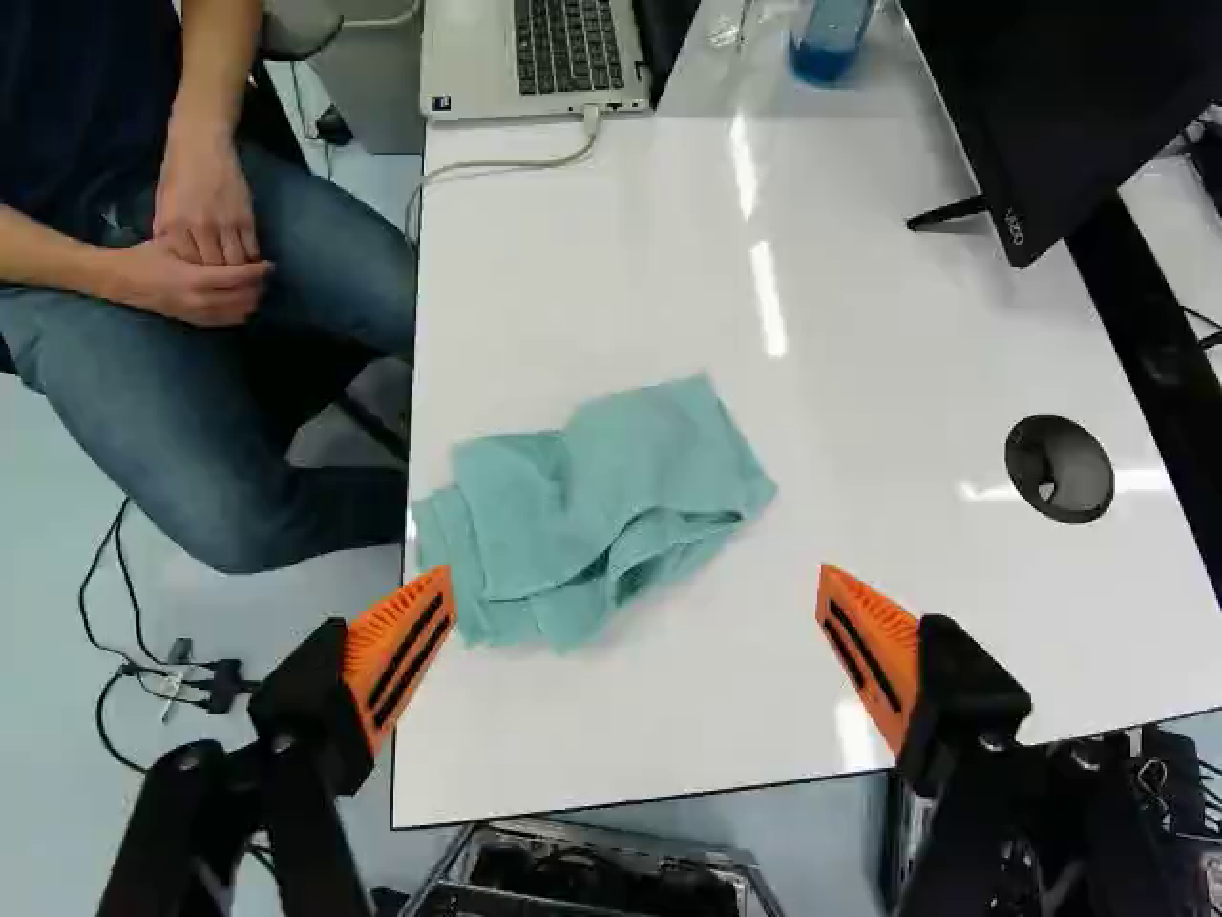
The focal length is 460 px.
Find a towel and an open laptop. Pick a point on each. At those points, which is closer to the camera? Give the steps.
Towel: pixel (608, 501), depth ≈ 29.5 cm
Open laptop: pixel (545, 54), depth ≈ 45.2 cm
Compare the depths: 29.5 < 45.2
Closer: towel
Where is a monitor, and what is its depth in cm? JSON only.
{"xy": [1079, 96], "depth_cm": 29.3}
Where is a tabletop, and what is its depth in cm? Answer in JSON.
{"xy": [860, 440], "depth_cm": 35.6}
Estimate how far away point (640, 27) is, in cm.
46.7
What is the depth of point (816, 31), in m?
0.434
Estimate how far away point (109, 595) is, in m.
1.031
